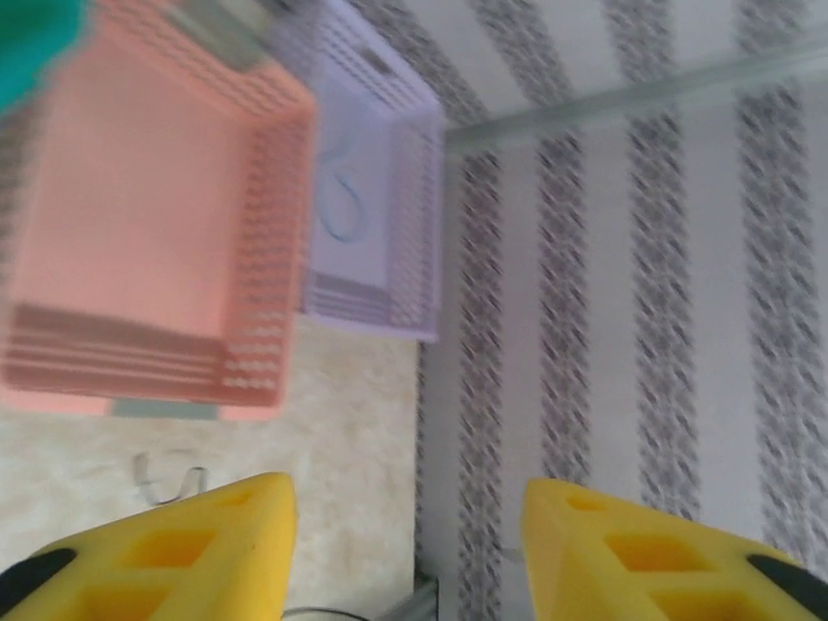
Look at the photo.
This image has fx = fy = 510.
Input: Which way, closer to the camera or farther from it, must the teal basket at (39, 29) be carried to arrive at the pink basket at (153, 287)?
Output: Farther.
Input: If the robot moves its gripper to the left, does the gripper head away from the pink basket at (153, 287)? (yes/no)
Output: No.
Input: Should the gripper move right or left so that it ends up farther from the teal basket at (39, 29)?
Output: Right.
Input: For moving the pink basket at (153, 287) to the teal basket at (39, 29), state the direction in the image: up or down.
Output: Up.
